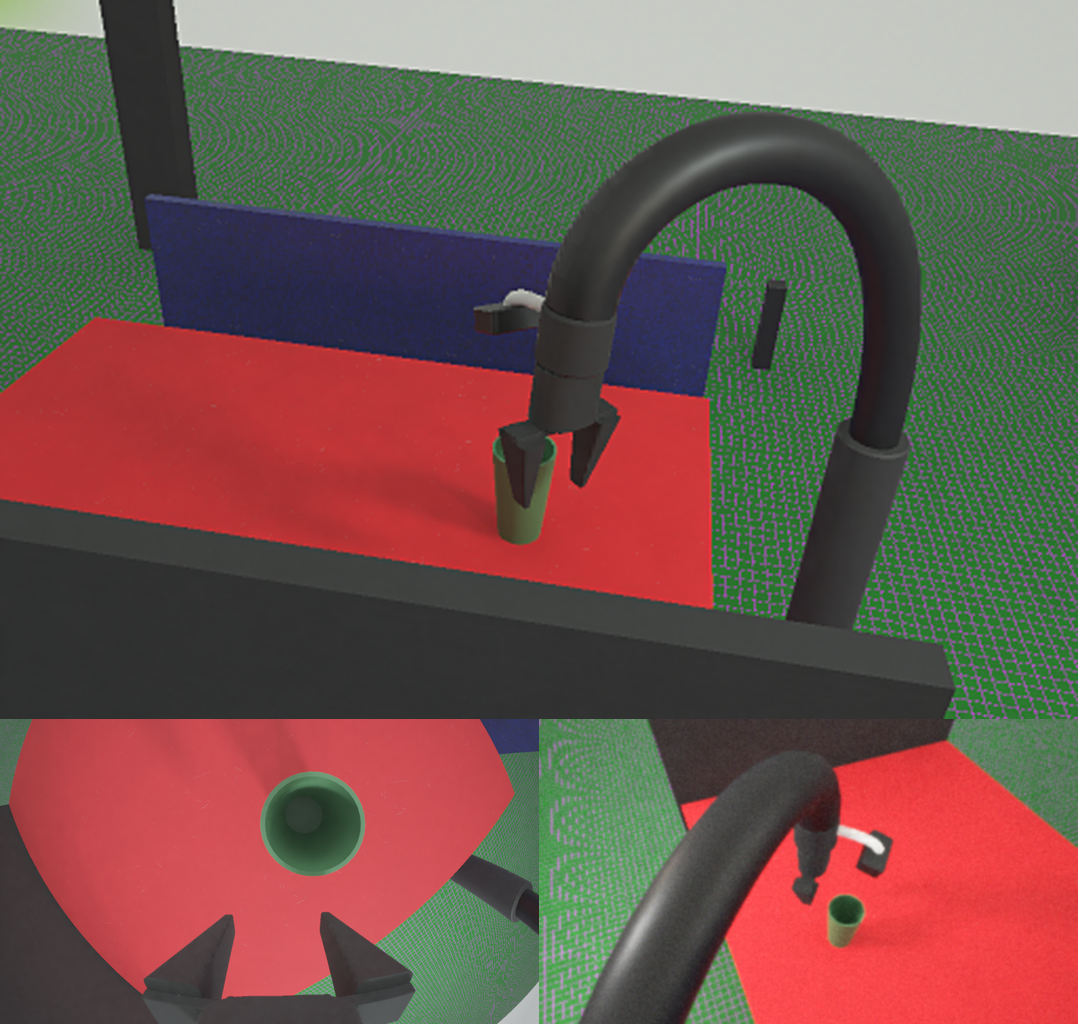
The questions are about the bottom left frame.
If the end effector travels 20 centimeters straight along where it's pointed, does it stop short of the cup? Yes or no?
no
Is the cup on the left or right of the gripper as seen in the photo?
I'm going with right.
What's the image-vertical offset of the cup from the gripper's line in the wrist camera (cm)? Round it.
Just 6 centimeters up.
